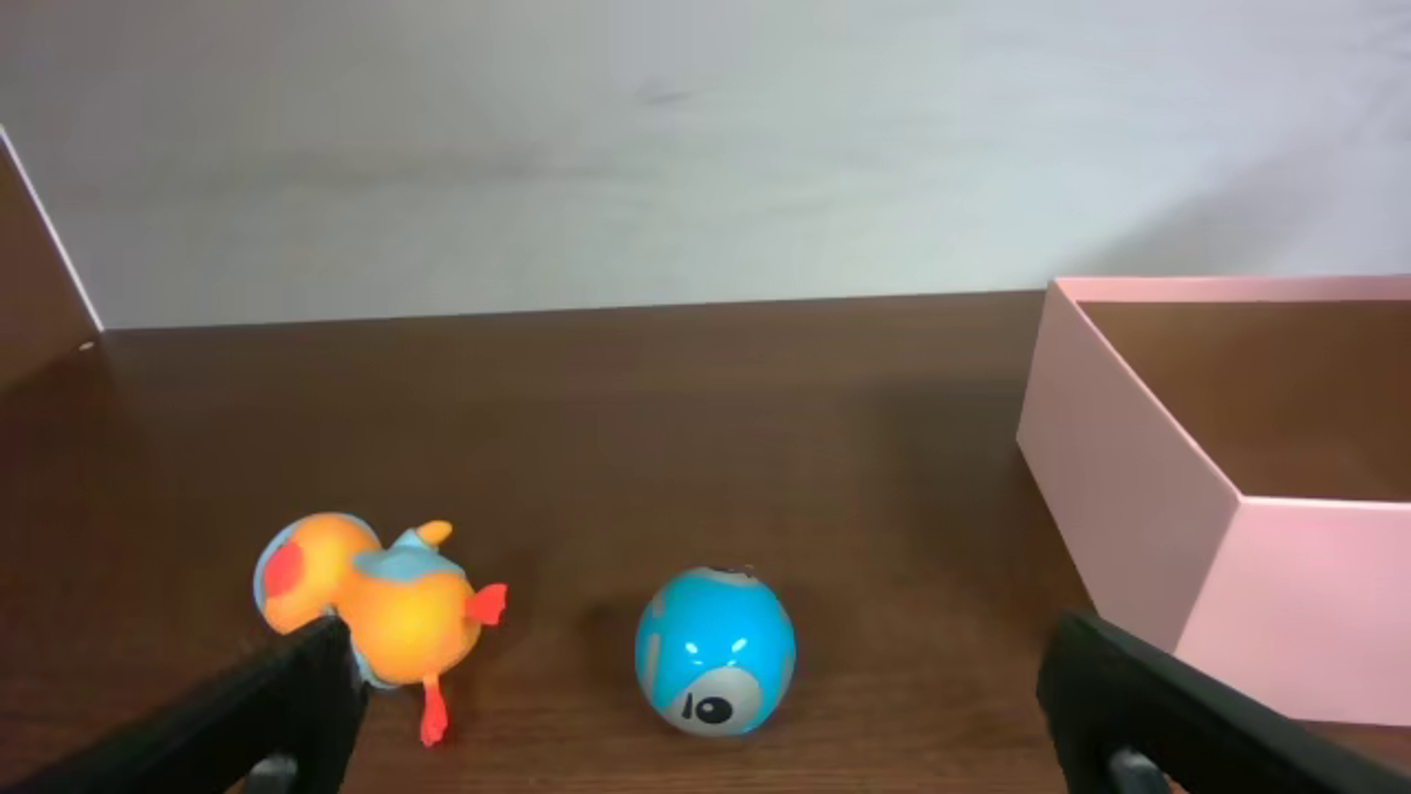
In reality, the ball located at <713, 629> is 0.056 m wide.
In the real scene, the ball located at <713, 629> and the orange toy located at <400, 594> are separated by 0.123 m, point to point.
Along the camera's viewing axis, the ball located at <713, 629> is 0.244 m out.
